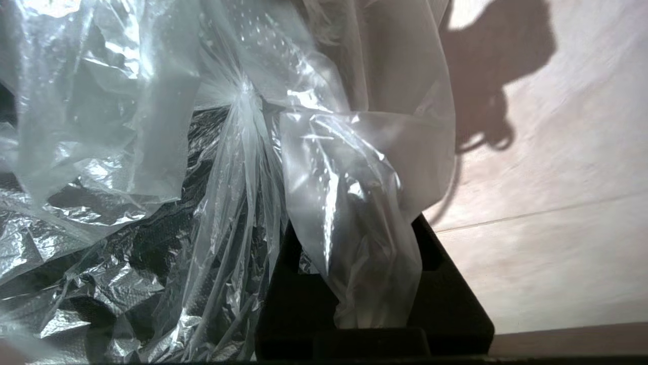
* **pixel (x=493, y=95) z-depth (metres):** 0.333
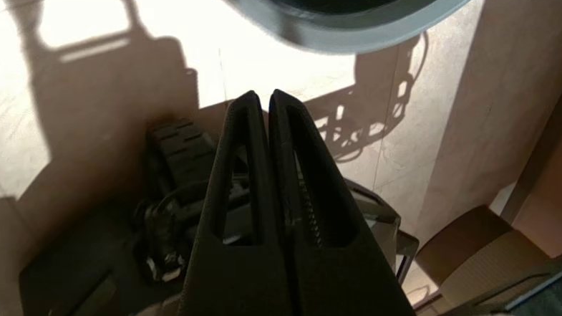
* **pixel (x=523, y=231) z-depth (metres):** 1.448
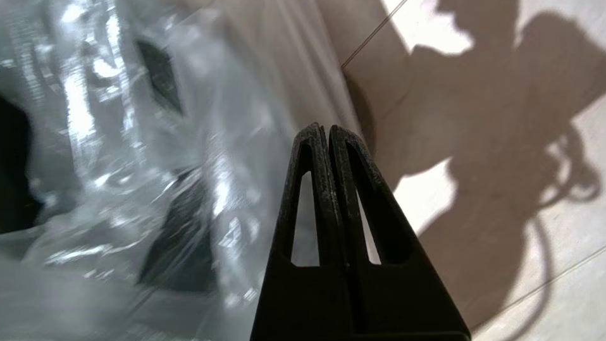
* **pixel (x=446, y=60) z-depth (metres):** 0.378
